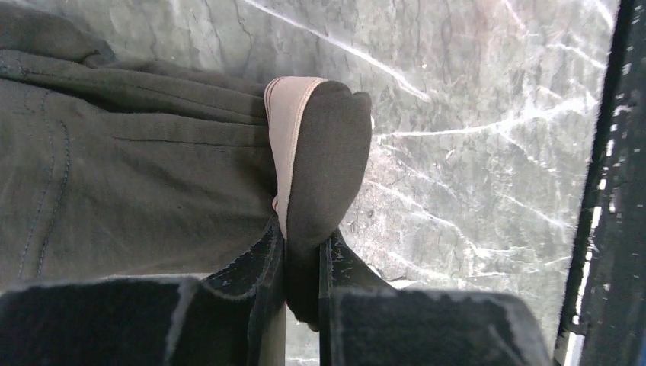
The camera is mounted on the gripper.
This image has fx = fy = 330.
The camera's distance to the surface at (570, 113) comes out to 17.8cm.
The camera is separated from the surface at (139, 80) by 12.9cm.
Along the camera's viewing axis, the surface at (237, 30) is 13.9cm out.
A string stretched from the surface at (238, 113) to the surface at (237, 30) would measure 3.6cm.
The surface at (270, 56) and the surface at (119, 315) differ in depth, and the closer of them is the surface at (119, 315).
